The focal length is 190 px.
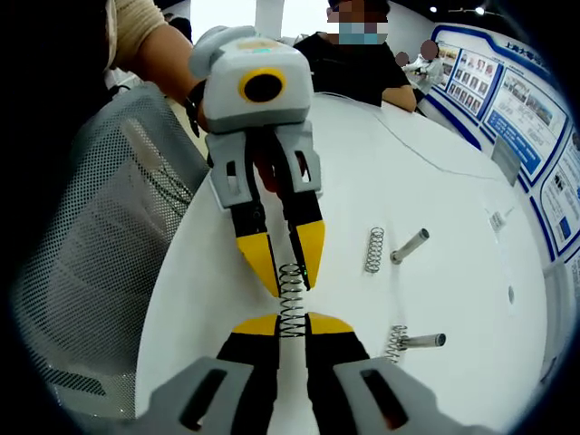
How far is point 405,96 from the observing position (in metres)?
0.482

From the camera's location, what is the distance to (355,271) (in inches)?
7.29

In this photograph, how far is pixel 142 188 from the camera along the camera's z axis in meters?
0.193

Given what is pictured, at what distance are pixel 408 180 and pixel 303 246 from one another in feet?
0.846

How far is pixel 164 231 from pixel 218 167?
19.5 centimetres

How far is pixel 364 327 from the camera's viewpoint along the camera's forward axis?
0.154 meters

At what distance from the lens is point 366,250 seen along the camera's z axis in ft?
0.655

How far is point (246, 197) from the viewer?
0.409ft

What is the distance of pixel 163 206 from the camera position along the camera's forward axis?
0.781 feet

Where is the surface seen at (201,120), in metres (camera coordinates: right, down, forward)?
(-0.091, -0.103, 0.154)

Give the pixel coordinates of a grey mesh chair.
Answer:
(100, 236)

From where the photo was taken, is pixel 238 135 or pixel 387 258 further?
pixel 387 258

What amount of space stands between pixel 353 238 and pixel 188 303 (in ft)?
0.610

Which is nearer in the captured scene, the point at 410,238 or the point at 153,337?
the point at 153,337

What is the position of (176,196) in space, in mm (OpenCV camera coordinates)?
(-179, -43, 251)

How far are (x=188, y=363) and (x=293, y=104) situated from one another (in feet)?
0.749

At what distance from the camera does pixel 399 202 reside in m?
0.246

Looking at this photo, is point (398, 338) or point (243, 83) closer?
point (243, 83)
